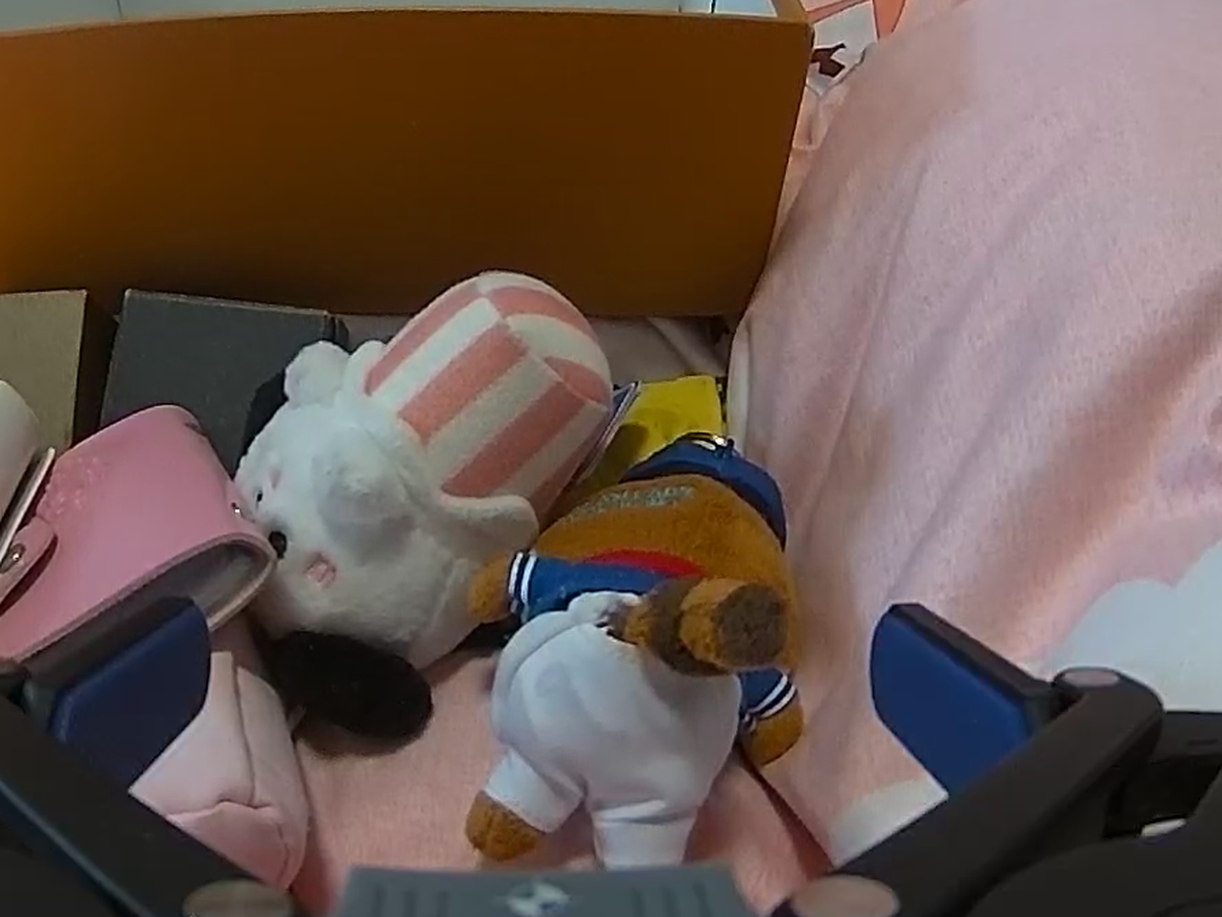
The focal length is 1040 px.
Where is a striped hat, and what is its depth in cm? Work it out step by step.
Pixel: (496, 377)
Edge pixels: (428, 305), (572, 474)
Span in pixels = √((572 - 428)² + (474 - 305)²) = 222 px
Real span ≈ 5.5 cm
Depth = focal length · real span / span in pixels = 1040 · 5.5 / 222 = 25.8 cm
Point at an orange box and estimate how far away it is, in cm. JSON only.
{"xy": [351, 61], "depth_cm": 29.2}
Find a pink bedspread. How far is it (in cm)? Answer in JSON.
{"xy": [1199, 322], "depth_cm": 20.8}
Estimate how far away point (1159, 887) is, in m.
0.051
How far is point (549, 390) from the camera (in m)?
0.246
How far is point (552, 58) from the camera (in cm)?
29.3
